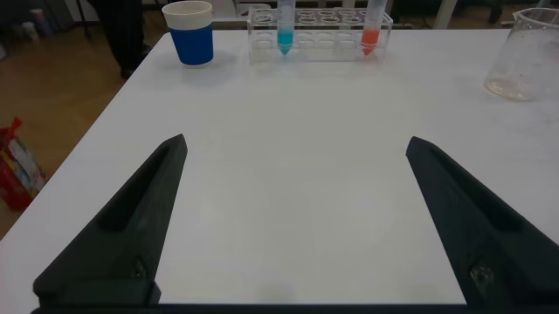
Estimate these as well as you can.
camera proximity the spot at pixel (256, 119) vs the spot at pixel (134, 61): the spot at pixel (256, 119)
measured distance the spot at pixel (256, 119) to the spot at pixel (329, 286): 0.229 metres
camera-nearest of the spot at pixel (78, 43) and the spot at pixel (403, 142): the spot at pixel (403, 142)
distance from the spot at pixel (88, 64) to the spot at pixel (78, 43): 0.514 metres
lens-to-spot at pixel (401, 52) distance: 0.532 metres
